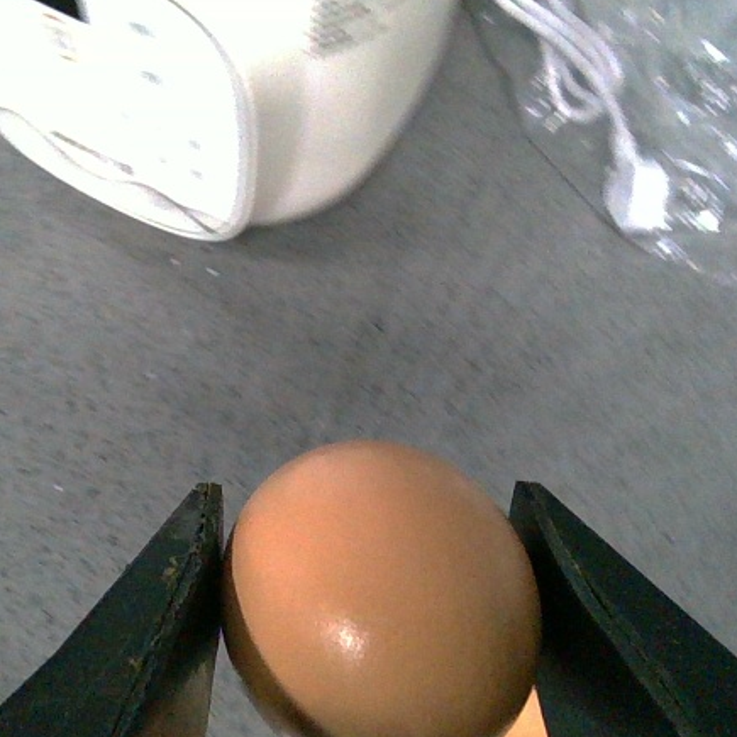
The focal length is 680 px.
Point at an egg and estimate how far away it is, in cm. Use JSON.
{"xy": [382, 610], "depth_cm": 7.6}
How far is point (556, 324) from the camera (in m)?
0.331
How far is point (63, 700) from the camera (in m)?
0.061
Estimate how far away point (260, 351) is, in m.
0.314
